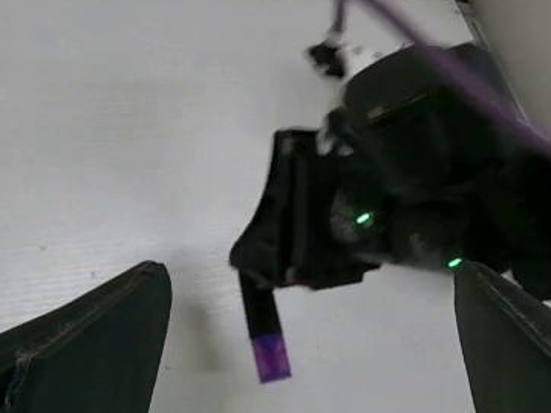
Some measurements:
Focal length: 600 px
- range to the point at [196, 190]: 0.542m.
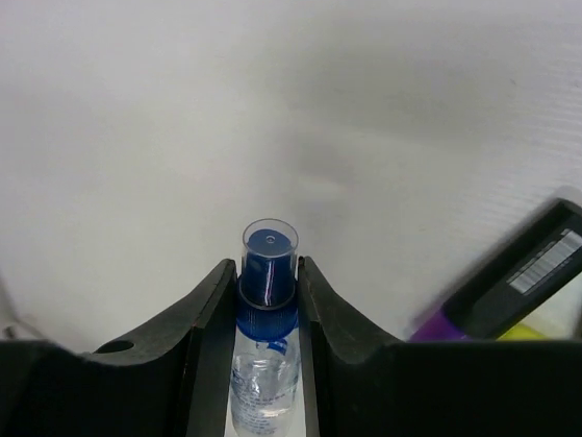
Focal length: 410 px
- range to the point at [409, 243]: 0.198m.
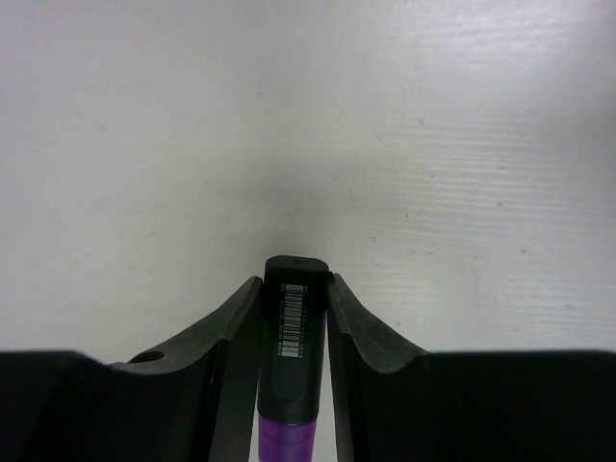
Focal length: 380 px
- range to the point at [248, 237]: 0.216m.
